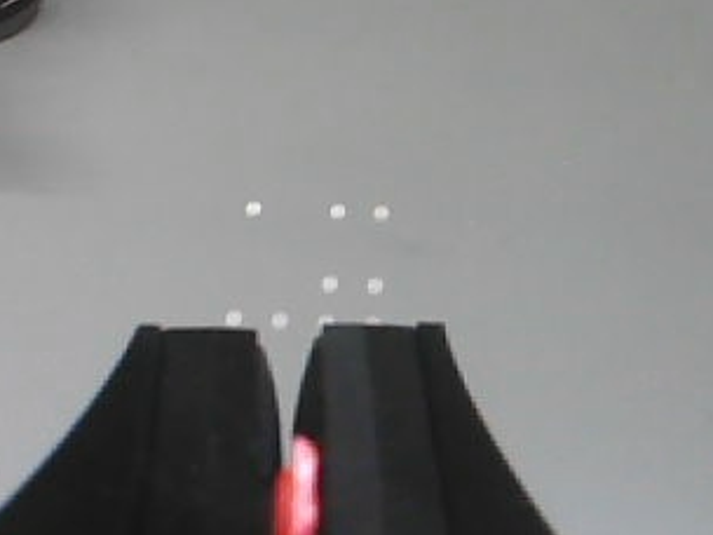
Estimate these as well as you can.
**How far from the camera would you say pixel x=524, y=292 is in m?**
Approx. 1.32 m.

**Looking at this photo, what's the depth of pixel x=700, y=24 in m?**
Approx. 1.56 m.

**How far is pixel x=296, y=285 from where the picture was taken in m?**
Approx. 1.34 m.

